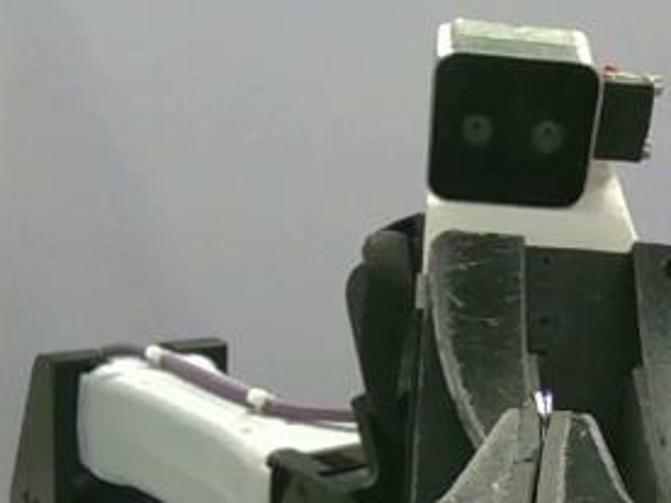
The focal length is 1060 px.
<question>Find the distance between the surface at (125, 8) and the camera. No need to be exact.</question>
<answer>About 87 cm.</answer>
<question>Find the distance between the surface at (640, 20) and the camera. No need to be exact.</question>
<answer>About 79 cm.</answer>
<question>Find the distance between the surface at (8, 382) and the camera. No need to be exact.</question>
<answer>About 86 cm.</answer>
<question>Find the distance between the surface at (533, 458) and the camera. No need to be exact.</question>
<answer>About 12 cm.</answer>
<question>Find the distance between the surface at (606, 353) and the camera. No need to be exact.</question>
<answer>About 24 cm.</answer>
<question>Find the distance between the surface at (44, 261) and the camera. No need to be exact.</question>
<answer>About 87 cm.</answer>
